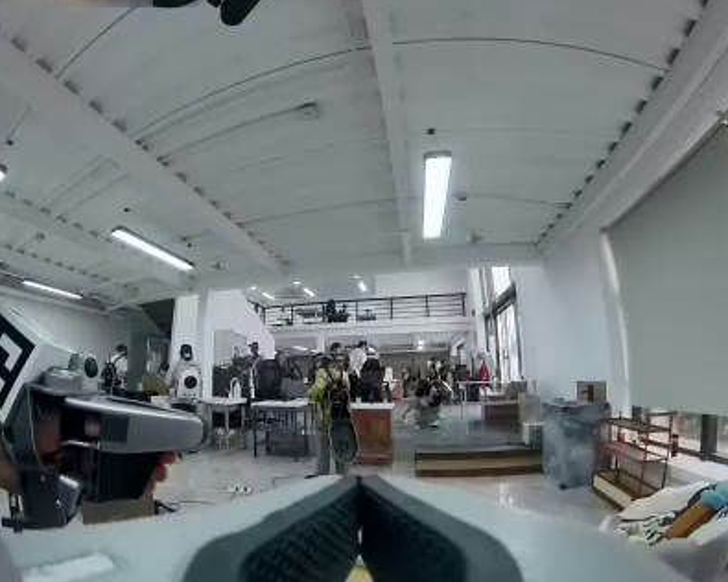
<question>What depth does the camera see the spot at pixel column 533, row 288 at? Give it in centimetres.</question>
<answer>Somewhere near 402cm.</answer>
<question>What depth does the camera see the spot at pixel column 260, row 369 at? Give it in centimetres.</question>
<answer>Somewhere near 441cm.</answer>
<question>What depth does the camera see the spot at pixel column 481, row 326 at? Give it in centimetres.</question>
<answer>Somewhere near 518cm.</answer>
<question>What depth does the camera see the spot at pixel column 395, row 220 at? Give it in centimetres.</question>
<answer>Somewhere near 314cm.</answer>
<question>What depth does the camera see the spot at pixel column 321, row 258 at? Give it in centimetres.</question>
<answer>Somewhere near 402cm.</answer>
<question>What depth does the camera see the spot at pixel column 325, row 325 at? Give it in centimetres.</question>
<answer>Somewhere near 520cm.</answer>
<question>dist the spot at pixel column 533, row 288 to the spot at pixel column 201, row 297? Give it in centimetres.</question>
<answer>approx 533cm</answer>
